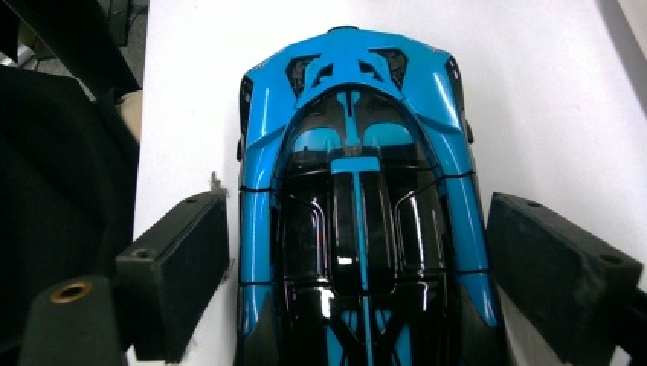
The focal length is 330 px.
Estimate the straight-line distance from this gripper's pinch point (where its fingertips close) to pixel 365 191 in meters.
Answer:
0.045

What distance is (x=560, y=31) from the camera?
127 mm

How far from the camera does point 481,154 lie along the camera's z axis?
11.3 cm

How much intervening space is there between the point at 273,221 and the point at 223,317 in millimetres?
48

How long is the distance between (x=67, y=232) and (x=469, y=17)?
0.227m

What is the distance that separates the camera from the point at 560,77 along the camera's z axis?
0.120 metres

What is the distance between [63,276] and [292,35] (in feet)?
0.559

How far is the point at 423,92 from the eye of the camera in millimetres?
97

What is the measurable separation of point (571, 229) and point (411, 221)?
32 mm

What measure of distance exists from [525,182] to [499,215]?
0.037 m

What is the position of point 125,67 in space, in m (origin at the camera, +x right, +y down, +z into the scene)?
(-0.249, -0.145, 0.416)

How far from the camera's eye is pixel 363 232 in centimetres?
6.2

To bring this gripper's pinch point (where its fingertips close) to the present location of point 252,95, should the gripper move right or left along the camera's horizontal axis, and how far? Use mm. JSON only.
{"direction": "left", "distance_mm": 30}

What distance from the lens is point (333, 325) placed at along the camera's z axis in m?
0.061

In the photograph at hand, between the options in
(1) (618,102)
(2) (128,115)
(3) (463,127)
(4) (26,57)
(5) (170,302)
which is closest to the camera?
(5) (170,302)

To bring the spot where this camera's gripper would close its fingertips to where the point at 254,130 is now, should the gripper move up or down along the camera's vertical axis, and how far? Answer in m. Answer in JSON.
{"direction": "up", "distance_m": 0.022}

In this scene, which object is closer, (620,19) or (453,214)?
(453,214)

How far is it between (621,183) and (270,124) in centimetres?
11.3

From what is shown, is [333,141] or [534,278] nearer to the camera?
[534,278]

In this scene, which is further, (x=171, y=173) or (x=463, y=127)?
(x=171, y=173)

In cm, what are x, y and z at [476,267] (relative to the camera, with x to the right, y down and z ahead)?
(3.1, 1.7, 6.8)

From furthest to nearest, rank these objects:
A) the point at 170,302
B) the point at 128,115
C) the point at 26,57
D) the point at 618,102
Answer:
the point at 26,57 > the point at 128,115 > the point at 618,102 > the point at 170,302

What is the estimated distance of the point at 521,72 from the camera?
12.3 cm

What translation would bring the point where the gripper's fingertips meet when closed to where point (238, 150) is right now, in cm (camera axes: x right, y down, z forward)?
(-3.9, -1.8, 0.7)

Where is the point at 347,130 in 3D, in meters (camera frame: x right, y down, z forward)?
(0.007, -0.015, 0.094)

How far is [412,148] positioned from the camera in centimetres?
8.8

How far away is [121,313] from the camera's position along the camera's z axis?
0.062 m
